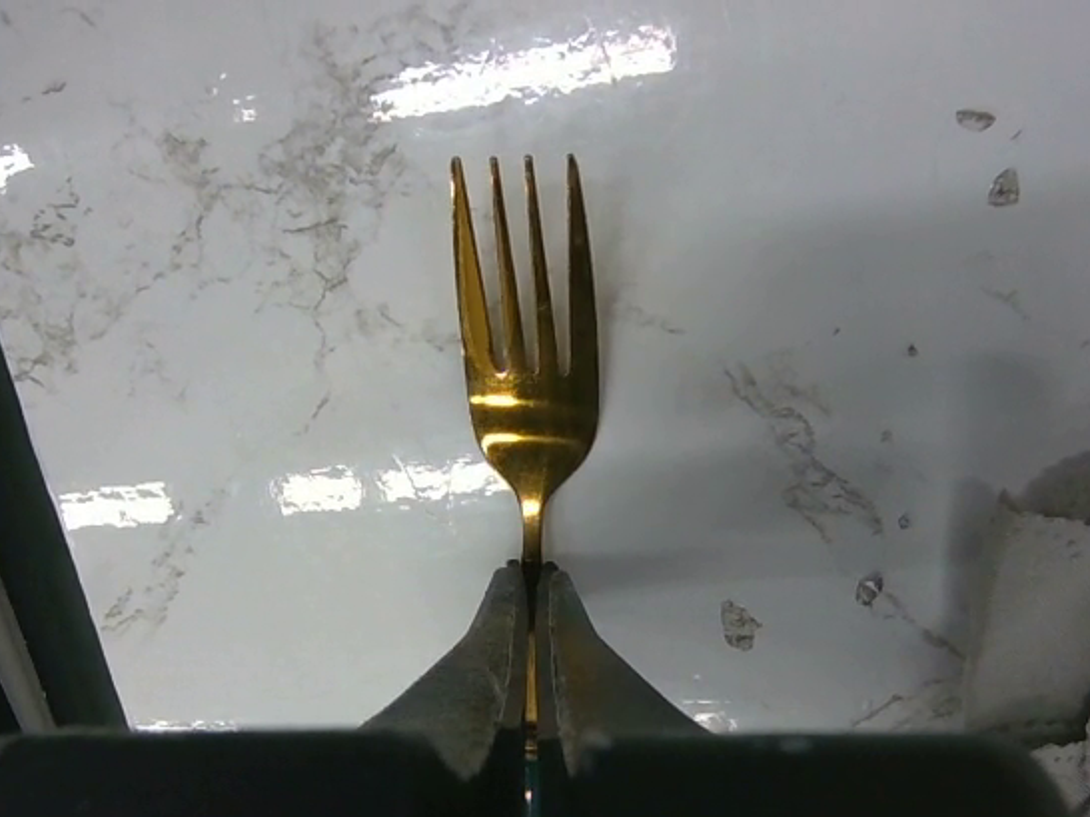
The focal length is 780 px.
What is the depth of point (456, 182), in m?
0.13
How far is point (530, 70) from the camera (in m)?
0.12
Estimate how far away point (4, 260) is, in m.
0.15
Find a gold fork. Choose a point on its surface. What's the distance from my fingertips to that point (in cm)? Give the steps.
Where the fingertips would meet: pixel (535, 590), depth ≈ 14.9 cm
Gold fork: pixel (534, 414), depth ≈ 13.7 cm
Forward = object depth − fingertip depth = 13.7 − 14.9 = -1.2 cm
Right of the fingertips ≈ 0.0 cm
Down from the fingertips ≈ -3.2 cm
Distance = √(forward² + right² + down²) = √((-1.2)² + 0.0² + (-3.2)²) = 3.4 cm
